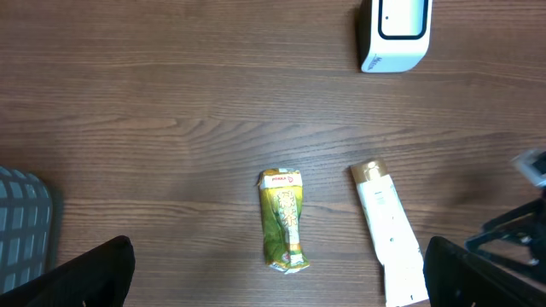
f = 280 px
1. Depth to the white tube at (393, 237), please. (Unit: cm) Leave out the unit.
37.7
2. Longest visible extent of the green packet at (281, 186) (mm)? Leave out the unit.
137
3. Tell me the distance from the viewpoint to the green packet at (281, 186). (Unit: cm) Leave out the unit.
37.1
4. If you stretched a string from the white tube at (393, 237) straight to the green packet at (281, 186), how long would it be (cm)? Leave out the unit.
16.9
